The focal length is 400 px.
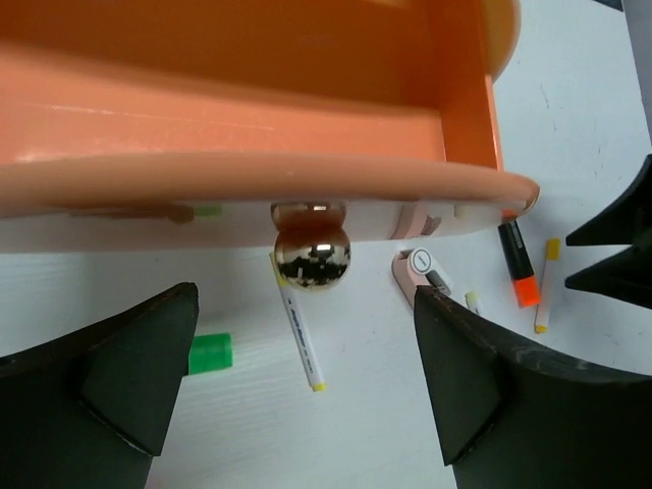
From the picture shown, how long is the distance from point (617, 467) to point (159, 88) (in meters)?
0.15

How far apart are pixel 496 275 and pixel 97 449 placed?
44.9 centimetres

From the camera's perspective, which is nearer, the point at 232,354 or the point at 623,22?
the point at 232,354

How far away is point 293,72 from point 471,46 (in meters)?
0.07

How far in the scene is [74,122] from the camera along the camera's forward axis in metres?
0.12

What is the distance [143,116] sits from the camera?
5.24 inches

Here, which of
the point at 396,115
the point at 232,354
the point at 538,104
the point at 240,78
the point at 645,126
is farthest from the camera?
the point at 645,126

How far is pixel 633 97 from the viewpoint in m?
0.67

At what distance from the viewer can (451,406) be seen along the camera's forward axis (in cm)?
10.6

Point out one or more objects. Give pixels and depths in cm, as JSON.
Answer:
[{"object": "orange drawer", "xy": [255, 112], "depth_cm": 15.0}, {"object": "knob", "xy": [312, 252], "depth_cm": 11.1}]

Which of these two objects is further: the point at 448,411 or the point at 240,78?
the point at 240,78

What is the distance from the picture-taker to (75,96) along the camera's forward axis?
12.4 cm

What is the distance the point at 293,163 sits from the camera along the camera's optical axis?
0.245 ft

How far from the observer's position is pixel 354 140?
0.555 feet

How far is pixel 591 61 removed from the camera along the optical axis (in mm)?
617

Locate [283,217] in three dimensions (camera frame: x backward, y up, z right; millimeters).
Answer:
(-102, 8, -9)

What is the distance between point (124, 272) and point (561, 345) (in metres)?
0.50

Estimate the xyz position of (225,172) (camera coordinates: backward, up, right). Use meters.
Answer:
(-0.071, 0.014, -0.017)
